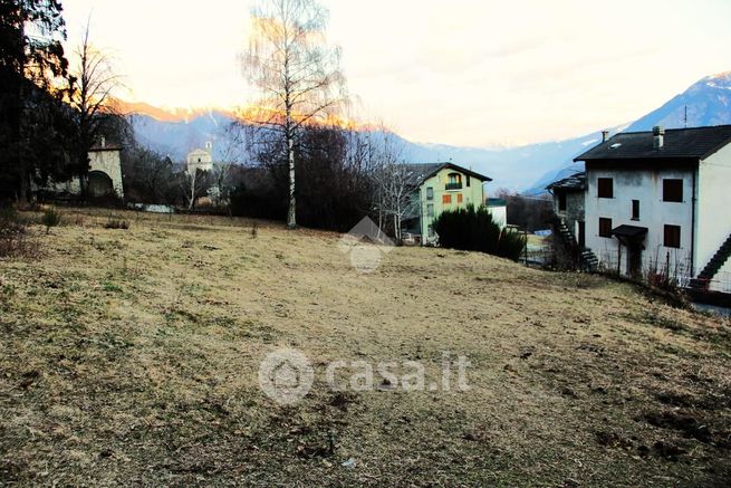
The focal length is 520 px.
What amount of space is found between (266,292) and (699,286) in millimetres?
22431

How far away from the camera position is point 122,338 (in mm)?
5203

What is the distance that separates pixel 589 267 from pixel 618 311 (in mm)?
6801

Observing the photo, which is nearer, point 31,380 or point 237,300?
point 31,380

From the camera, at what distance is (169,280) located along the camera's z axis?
7.94 metres

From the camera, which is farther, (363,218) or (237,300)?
(363,218)

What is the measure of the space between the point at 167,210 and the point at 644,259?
25.7 m

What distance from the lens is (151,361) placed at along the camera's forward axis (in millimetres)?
4812

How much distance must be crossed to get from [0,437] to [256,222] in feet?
61.1

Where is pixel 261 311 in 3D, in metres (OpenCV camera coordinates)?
(-1.42, 0.92, 7.14)

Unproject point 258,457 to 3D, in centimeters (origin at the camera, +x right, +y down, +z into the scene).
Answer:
(-73, 145, 353)

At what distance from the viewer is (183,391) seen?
4340 millimetres

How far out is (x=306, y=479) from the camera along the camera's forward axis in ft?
10.9

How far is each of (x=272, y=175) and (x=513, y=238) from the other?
11700 mm

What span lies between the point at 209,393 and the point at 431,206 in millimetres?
44480

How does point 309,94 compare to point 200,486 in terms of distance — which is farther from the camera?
point 309,94

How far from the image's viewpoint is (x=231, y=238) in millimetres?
14289

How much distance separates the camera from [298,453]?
363 centimetres

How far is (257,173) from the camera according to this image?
1021 inches

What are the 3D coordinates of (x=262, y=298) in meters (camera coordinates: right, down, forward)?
(-1.56, 0.83, 7.89)

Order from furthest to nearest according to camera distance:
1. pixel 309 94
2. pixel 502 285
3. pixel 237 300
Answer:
pixel 309 94 → pixel 502 285 → pixel 237 300

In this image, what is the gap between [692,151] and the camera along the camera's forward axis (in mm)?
25594

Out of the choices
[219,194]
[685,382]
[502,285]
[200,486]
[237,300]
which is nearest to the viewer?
[200,486]
